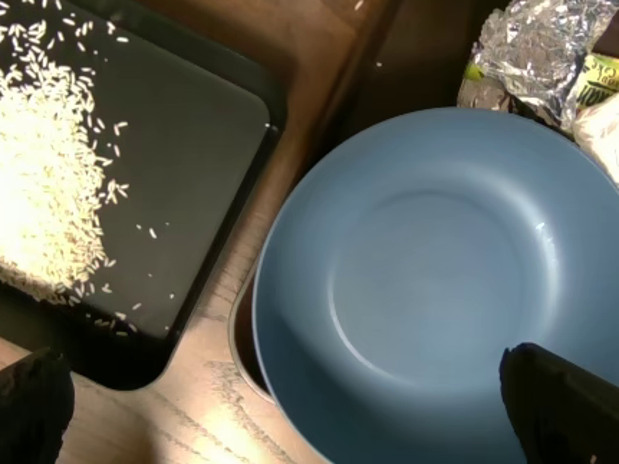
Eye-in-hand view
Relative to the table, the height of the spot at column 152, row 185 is zero centimetres.
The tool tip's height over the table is nineteen centimetres.
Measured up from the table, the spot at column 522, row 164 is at three centimetres.
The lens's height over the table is twenty-eight centimetres.
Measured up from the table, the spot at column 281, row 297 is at three centimetres.
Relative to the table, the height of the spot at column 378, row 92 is zero centimetres.
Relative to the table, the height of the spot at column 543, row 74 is three centimetres.
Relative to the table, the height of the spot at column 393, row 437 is two centimetres.
